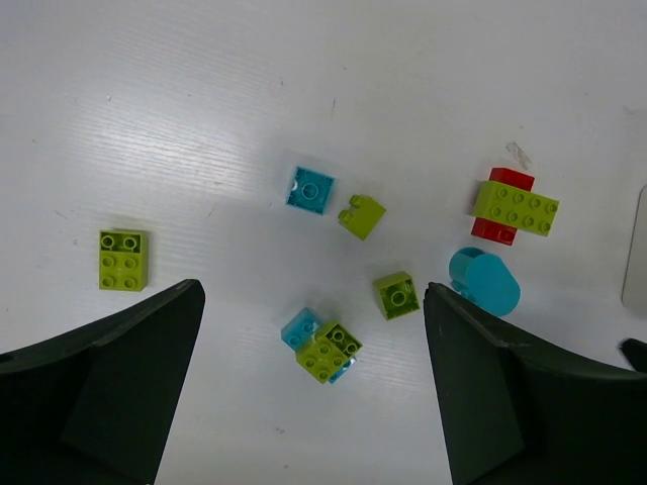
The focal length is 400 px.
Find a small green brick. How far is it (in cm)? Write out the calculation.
Position in the image: (511, 206)
Edges: (479, 196), (553, 219)
Size in the image = √((553 − 479)² + (219 − 196)²) = 77 px
Physical size ≈ 6.7 cm
Distance = focal length × physical size / size in the image = 400 × 6.7 / 77 = 34.8 cm
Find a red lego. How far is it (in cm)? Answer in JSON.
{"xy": [486, 229], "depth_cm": 34.6}
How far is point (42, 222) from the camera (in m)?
0.310
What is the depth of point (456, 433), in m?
0.109
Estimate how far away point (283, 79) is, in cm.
31.8
